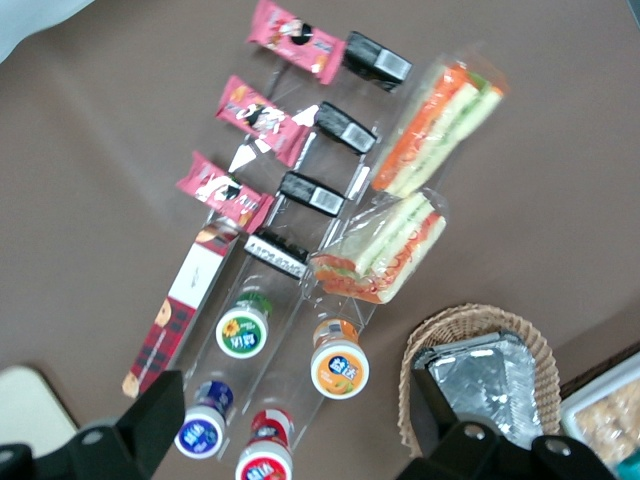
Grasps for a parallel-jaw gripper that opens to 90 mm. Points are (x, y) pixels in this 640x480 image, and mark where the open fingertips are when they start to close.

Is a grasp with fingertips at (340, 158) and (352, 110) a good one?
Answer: Yes

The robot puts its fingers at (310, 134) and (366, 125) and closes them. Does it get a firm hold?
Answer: No

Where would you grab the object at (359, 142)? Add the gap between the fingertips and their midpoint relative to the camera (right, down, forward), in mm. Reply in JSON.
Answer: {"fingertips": [[330, 150], [354, 113]], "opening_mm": 50, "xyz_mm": [21, -125, 443]}

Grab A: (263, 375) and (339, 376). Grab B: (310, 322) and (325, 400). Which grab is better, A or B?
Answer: B

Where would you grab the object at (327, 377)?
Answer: [[302, 363], [375, 353]]

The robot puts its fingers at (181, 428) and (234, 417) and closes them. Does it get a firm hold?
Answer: Yes

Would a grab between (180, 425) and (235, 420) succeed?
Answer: Yes

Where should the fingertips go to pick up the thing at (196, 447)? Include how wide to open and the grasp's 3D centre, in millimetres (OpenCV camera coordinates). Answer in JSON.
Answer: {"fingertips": [[188, 413], [235, 433]], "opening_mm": 61, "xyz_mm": [-135, 219, 459]}

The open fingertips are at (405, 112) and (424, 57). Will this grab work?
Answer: No

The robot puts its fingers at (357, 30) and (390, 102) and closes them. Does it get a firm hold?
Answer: No

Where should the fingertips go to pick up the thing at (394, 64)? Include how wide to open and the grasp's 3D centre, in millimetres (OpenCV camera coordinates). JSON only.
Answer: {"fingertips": [[364, 94], [382, 37]], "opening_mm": 64, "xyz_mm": [55, -197, 433]}

